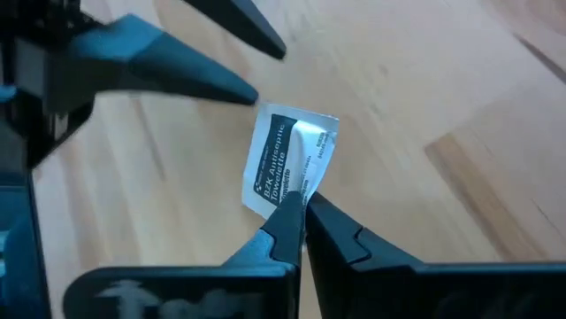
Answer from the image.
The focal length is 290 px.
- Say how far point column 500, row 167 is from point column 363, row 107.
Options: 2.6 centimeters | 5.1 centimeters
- 5.1 centimeters
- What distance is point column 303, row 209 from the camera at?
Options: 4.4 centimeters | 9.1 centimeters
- 9.1 centimeters
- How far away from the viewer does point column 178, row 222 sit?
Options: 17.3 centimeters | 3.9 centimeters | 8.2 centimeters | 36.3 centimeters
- 17.3 centimeters
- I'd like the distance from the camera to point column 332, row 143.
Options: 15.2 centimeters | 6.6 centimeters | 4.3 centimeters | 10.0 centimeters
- 10.0 centimeters
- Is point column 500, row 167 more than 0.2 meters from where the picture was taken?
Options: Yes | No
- No
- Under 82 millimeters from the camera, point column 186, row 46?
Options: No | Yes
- No
